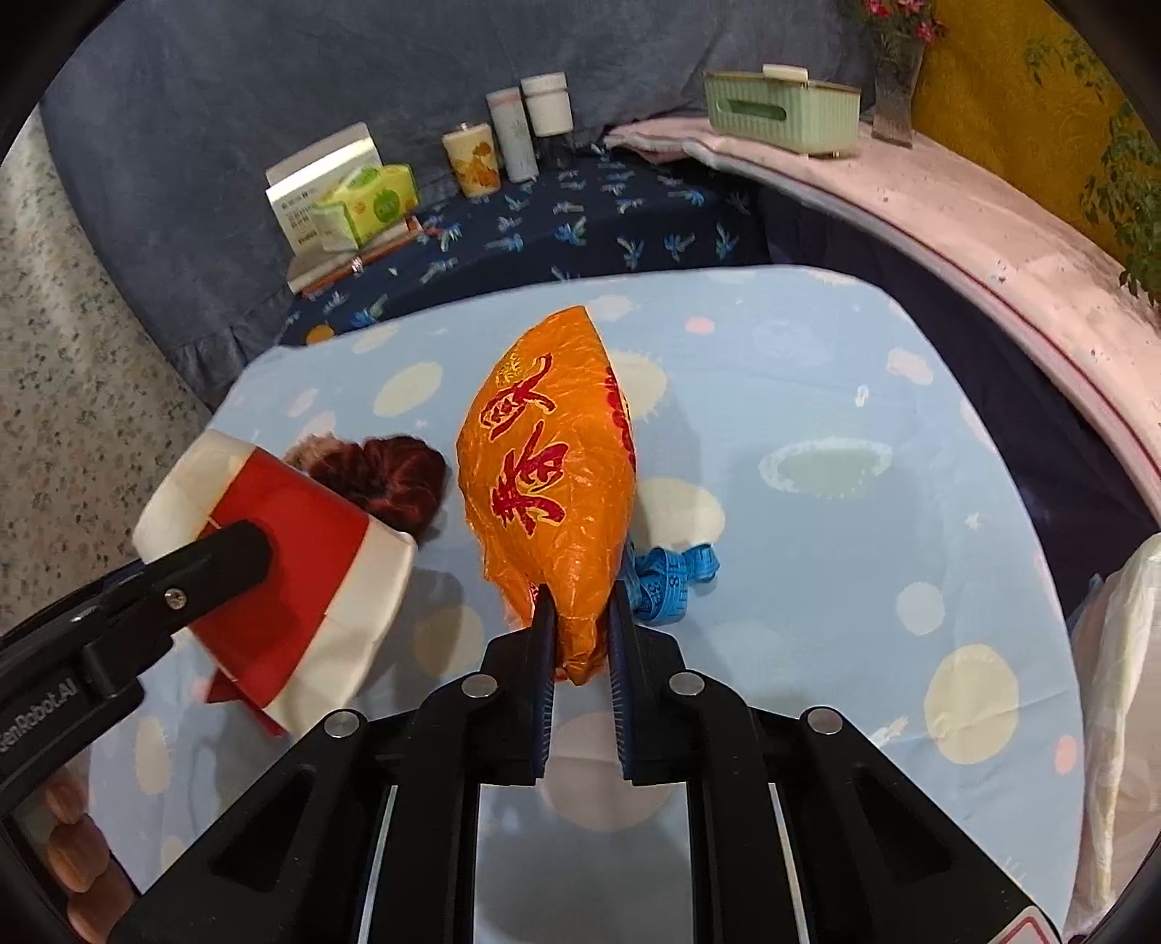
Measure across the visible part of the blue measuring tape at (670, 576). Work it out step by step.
Real span ~ 2.7 cm
Edges: (670, 623), (671, 550)
Span in the image = sqrt((671 - 670)**2 + (623 - 550)**2) = 73 px
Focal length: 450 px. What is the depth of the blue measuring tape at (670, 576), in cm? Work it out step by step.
Depth = focal length * real span / span in the image = 450 * 2.7 / 73 = 16.6 cm
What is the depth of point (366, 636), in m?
0.12
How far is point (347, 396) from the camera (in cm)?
29.7
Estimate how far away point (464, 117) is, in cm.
57.8
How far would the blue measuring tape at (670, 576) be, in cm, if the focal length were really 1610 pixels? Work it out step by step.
Depth = focal length * real span / span in the image = 1610 * 2.7 / 73 = 59.5 cm
